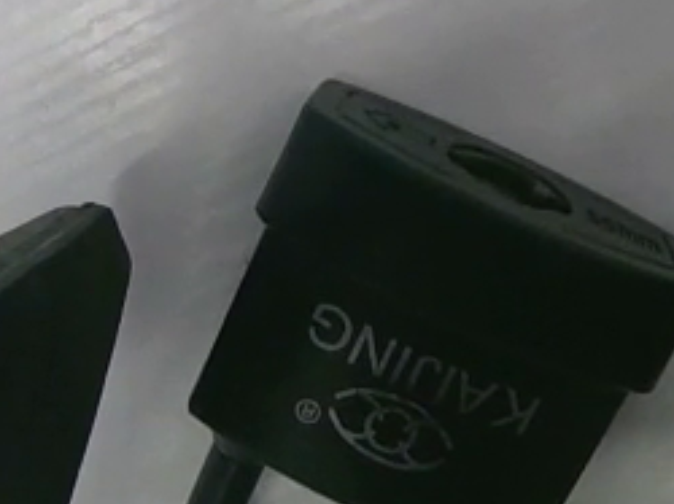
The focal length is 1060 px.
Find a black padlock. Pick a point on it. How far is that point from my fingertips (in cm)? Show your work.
Where the fingertips would meet: pixel (418, 225), depth ≈ 15.0 cm
Black padlock: pixel (448, 313), depth ≈ 13.1 cm
Ahead = object depth − fingertip depth = 13.1 − 15.0 = -1.9 cm
Right of the fingertips ≈ 0.4 cm
Down from the fingertips ≈ 0.9 cm
Distance = √(ahead² + right² + down²) = √((-1.9)² + 0.4² + 0.9²) = 2.1 cm
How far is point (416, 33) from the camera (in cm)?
15.2
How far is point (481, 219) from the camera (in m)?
0.129
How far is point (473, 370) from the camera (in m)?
0.133
